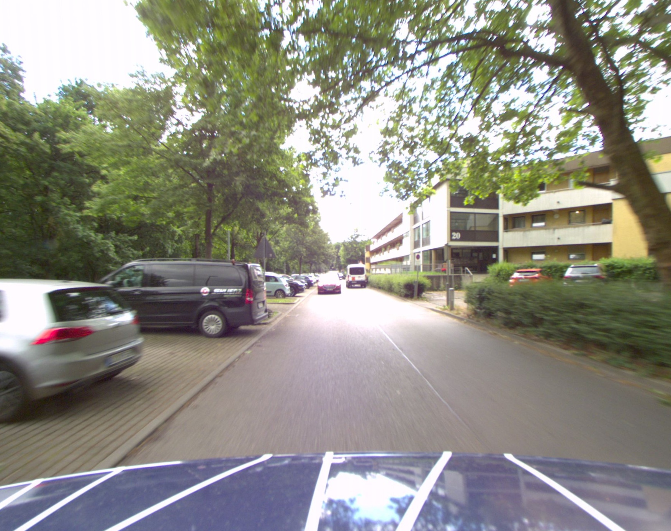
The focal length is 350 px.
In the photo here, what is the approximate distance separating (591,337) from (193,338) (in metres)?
8.51

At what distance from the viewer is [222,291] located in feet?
27.1

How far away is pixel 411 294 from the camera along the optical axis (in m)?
18.8

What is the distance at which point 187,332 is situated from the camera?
837 cm

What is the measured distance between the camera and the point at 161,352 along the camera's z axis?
736 centimetres

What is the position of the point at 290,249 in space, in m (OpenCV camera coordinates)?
(-5.72, -1.97, 43.95)

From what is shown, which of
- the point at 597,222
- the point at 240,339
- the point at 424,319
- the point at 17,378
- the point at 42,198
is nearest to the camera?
the point at 17,378

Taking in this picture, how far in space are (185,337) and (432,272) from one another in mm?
22134

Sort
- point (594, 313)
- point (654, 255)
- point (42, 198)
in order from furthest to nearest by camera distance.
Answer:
1. point (42, 198)
2. point (654, 255)
3. point (594, 313)

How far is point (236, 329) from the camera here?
8.23m

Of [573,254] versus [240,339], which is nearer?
[240,339]

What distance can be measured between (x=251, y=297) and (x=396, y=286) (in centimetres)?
1401

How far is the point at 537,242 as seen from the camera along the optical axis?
27569 mm

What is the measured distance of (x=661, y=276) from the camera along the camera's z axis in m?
6.11

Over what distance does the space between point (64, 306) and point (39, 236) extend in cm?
2434

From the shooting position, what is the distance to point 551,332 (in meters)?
6.47

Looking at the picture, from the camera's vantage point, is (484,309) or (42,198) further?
(42,198)

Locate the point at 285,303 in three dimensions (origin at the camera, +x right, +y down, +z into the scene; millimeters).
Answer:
(-2714, 2052, 18692)

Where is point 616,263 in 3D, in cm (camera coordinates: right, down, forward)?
(1605, -6, 2028)

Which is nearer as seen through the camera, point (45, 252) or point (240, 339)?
point (240, 339)

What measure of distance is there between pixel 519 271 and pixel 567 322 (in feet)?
65.3

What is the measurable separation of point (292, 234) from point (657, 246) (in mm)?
39652

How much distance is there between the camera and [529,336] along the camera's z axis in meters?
7.26
